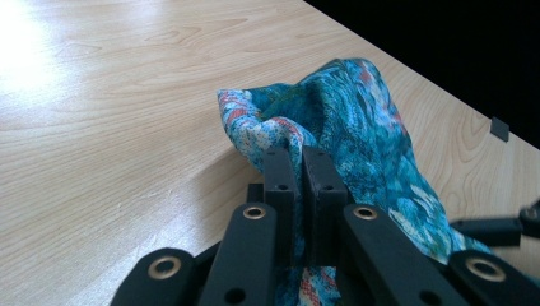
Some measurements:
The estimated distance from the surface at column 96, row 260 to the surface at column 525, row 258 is 0.281 m.
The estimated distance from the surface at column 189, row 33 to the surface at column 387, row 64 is 0.253 m.
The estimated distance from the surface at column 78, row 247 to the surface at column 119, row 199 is 0.028 m.
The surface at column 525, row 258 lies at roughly 0.204 m from the camera.
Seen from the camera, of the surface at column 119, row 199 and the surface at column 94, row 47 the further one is the surface at column 94, row 47.
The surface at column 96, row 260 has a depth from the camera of 0.122 m.
